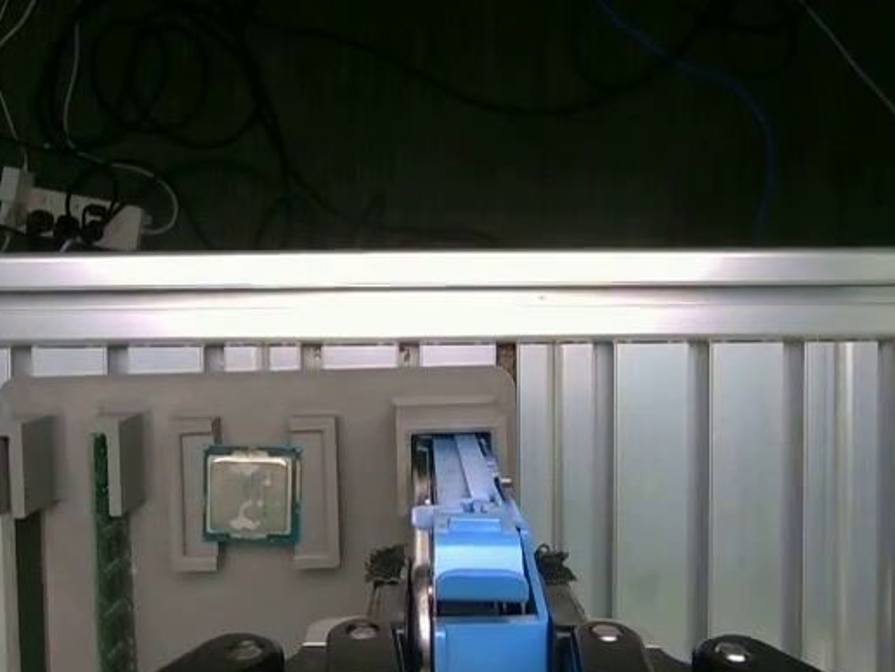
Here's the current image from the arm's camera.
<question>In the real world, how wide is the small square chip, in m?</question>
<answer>0.036 metres</answer>
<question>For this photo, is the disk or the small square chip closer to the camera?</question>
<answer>The disk</answer>
